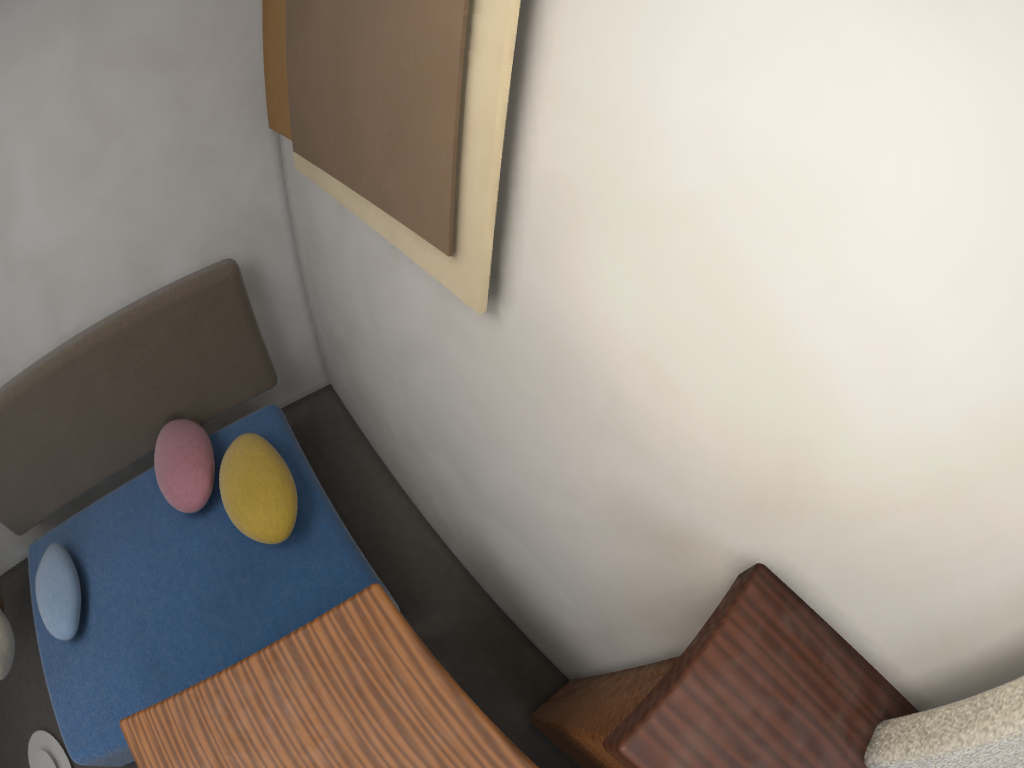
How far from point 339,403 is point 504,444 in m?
1.62

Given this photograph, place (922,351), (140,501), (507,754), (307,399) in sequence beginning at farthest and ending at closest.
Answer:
(307,399), (140,501), (507,754), (922,351)

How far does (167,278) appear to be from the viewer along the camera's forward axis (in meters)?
1.18

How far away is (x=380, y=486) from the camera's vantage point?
1.81 meters

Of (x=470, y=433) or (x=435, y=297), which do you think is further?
(x=470, y=433)

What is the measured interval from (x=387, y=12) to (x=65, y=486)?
221.4 cm

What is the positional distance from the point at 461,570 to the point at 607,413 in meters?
1.34

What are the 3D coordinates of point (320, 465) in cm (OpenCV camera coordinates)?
(-94.7, 40.3, 183.2)

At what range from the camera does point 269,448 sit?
4.297 feet

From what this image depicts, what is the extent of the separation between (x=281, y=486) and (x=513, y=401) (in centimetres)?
100.7

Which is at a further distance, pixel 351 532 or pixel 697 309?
pixel 351 532

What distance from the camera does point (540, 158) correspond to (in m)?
0.41

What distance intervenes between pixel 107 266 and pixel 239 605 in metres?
1.34

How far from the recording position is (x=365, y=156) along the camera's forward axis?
0.61 metres

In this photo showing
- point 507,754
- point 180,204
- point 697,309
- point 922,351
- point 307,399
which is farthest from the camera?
point 307,399

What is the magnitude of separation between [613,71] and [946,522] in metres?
0.52

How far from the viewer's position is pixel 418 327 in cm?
86.1

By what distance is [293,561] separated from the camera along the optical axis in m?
1.18

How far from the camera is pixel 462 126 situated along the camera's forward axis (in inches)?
16.55

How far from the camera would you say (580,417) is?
564 mm

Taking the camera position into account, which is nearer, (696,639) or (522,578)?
(696,639)

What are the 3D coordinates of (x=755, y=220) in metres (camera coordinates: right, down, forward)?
(0.197, -0.132, 0.269)

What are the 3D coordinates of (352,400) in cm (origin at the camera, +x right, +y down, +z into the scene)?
(-76.6, 7.9, 185.0)
